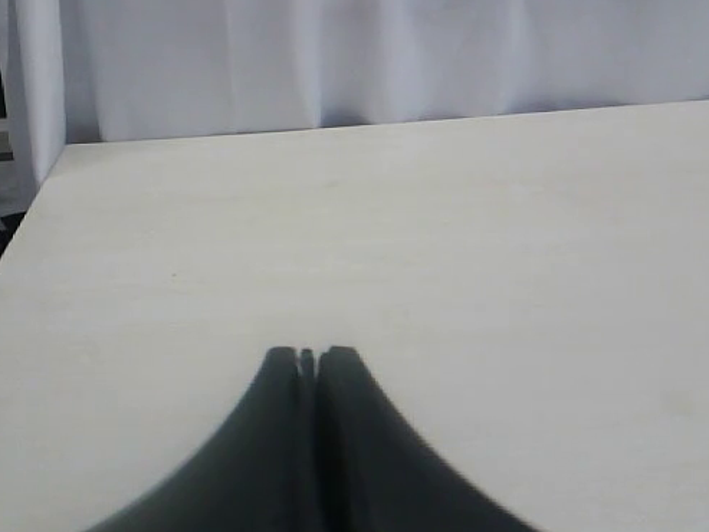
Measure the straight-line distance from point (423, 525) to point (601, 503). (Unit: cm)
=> About 29.5 centimeters
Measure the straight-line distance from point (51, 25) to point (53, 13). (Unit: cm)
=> About 1.0 centimeters
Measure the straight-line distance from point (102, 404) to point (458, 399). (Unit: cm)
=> About 19.2 centimeters
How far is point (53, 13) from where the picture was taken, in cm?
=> About 58.3 centimeters
